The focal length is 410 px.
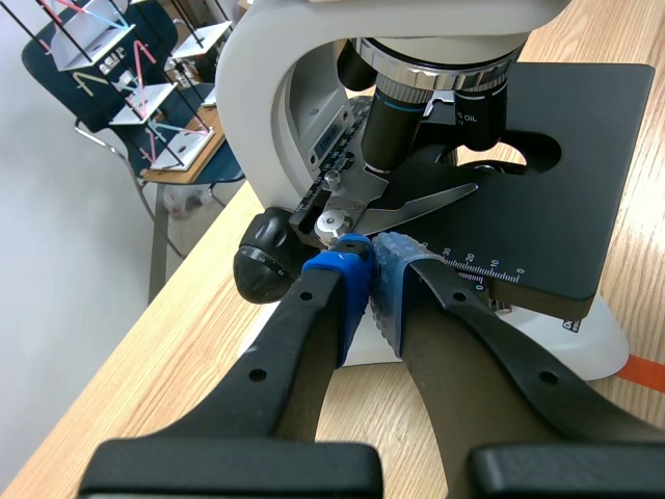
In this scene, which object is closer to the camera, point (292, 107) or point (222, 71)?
point (222, 71)

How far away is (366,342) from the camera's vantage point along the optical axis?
0.317 metres

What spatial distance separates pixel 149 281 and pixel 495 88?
153.2 centimetres

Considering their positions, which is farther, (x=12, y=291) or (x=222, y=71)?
(x=12, y=291)

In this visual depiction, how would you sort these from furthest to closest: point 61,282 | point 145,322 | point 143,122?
point 61,282 → point 143,122 → point 145,322

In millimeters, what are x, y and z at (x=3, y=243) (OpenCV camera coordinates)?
(-849, -33, 1032)

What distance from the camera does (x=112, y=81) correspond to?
1.073 m

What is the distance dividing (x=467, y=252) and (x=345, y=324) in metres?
0.077

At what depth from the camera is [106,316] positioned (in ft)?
4.274

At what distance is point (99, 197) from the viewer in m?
1.294

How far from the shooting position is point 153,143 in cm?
116.5

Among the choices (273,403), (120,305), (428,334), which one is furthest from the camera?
(120,305)

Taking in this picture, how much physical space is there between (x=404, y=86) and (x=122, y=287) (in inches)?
56.57

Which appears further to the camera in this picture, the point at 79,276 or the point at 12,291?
the point at 79,276

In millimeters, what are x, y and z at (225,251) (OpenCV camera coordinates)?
(-130, -7, 483)

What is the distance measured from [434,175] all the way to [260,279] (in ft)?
0.417

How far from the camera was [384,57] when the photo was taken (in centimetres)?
14.2

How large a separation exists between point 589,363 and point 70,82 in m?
1.242

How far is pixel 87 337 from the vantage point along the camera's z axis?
1237 mm

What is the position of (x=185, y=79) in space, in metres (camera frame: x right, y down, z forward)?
(-0.483, -0.570, 1.303)

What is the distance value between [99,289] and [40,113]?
0.531 m

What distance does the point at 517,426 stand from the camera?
0.067 metres

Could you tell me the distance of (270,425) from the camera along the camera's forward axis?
6.1 centimetres
